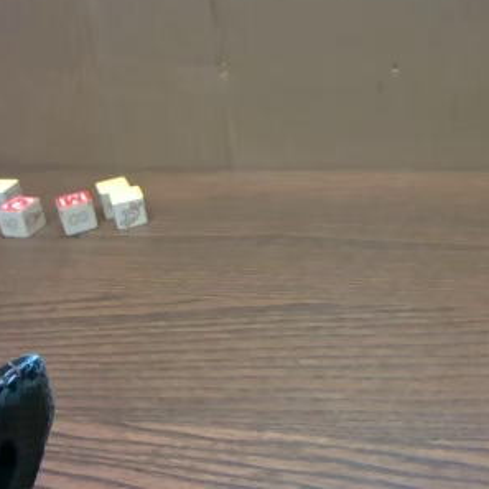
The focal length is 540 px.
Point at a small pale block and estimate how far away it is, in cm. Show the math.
Position in the image: (22, 218)
Edge pixels: (1, 223), (41, 210)
Span in the image = √((41 − 1)² + (223 − 210)²) = 42 px
Actual span ≈ 3.9 cm
Depth = focal length × actual span ÷ span in the image = 540 × 3.9 ÷ 42 = 50.1 cm
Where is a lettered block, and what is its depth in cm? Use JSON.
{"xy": [0, 190], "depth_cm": 55.1}
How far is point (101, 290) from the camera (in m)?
0.44
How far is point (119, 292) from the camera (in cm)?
43.5
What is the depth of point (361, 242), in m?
0.48
